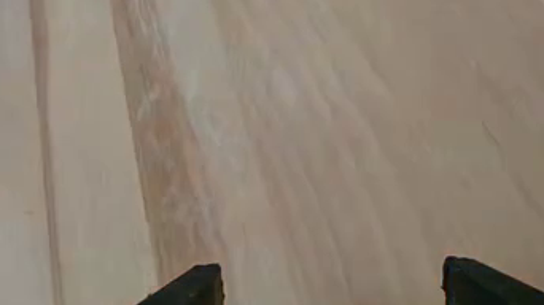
Query: The spot at pixel (x=27, y=18) is how far from the camera?
Result: 257mm
Query: The spot at pixel (x=94, y=97) is how far from the camera?
Result: 215mm
Query: The spot at pixel (x=89, y=161) is how far from the camera?
Result: 203mm
Query: The spot at pixel (x=167, y=8) is how far from the camera?
Result: 214mm
